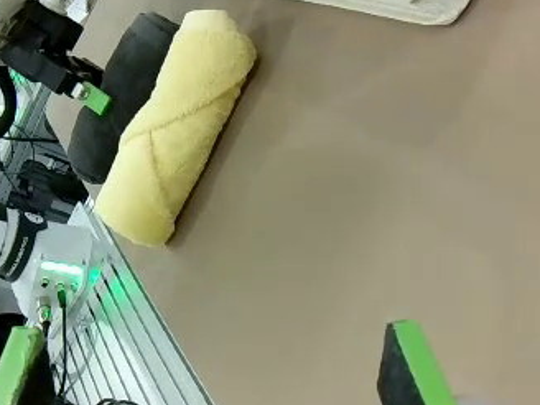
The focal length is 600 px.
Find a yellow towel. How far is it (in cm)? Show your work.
Pixel: (168, 140)
Edge pixels: (123, 234), (228, 15)
Size in the image = √((228 − 123)² + (234 − 15)²) = 243 px
Actual size ≈ 21.9 cm
Distance from the camera = focal length × actual size ÷ size in the image = 600 × 21.9 ÷ 243 = 54.1 cm
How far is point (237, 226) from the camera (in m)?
0.488
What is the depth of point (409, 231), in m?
0.349
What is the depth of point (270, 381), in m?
0.397
